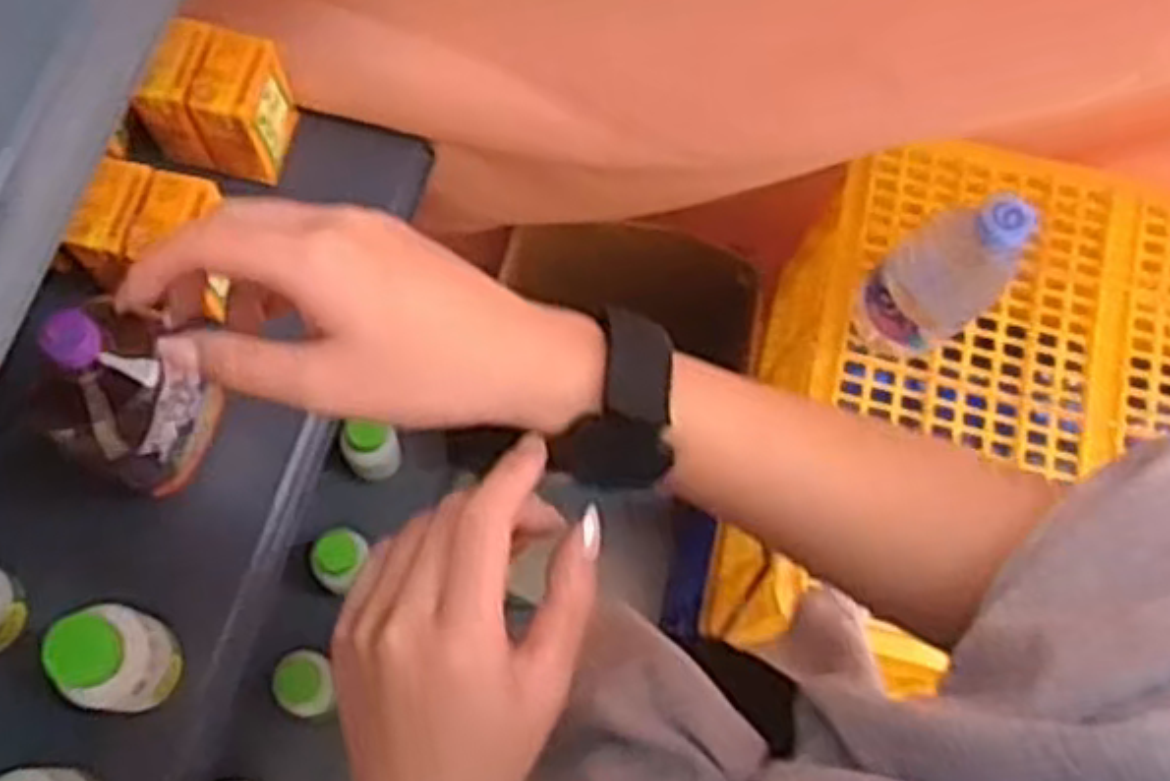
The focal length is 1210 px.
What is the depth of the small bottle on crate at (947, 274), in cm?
81.7
